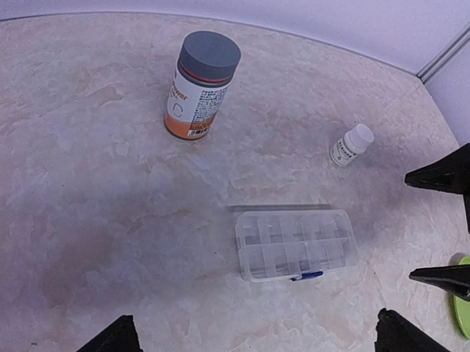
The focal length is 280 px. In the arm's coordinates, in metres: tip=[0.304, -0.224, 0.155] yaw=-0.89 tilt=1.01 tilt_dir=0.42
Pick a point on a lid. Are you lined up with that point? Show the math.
Lid: pixel (209, 58)
Spot straight below the gripper: (190, 331)
Offset right in the picture ≈ -0.023 m, ignoring height (the point only appears right of the landing spot because of the viewpoint)
Offset up in the picture ≈ 0.196 m
Picture right, in the arm's axes = (cos(yaw), sin(yaw)) = (cos(-0.89), sin(-0.89)) = (0.629, -0.777)
Picture up, in the arm's axes = (-sin(yaw), cos(yaw)) = (0.777, 0.629)
Move = offset right * picture right + offset up * picture up = -0.023 * (0.629, -0.777) + 0.196 * (0.777, 0.629) = (0.138, 0.141) m
Goal = tip + move = (0.304, -0.224) + (0.138, 0.141) = (0.442, -0.083) m
Length of the move = sqrt(0.138^2 + 0.141^2) = 0.197 m
Lined up (within 0.02 m)? 0.197 >= 0.02, so no
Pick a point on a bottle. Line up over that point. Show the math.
Bottle: pixel (355, 142)
Spot straight below the gripper: (190, 331)
Offset right in the picture ≈ 0.172 m
Offset up in the picture ≈ 0.208 m
Picture right, in the arm's axes = (cos(yaw), sin(yaw)) = (cos(-0.89), sin(-0.89)) = (0.629, -0.777)
Picture up, in the arm's axes = (-sin(yaw), cos(yaw)) = (0.777, 0.629)
Move = offset right * picture right + offset up * picture up = 0.172 * (0.629, -0.777) + 0.208 * (0.777, 0.629) = (0.270, -0.003) m
Goal = tip + move = (0.304, -0.224) + (0.270, -0.003) = (0.574, -0.227) m
Length of the move = sqrt(0.270^2 + (-0.003)^2) = 0.270 m
Lined up before the move (within 0.02 m)? 0.270 >= 0.02, so no
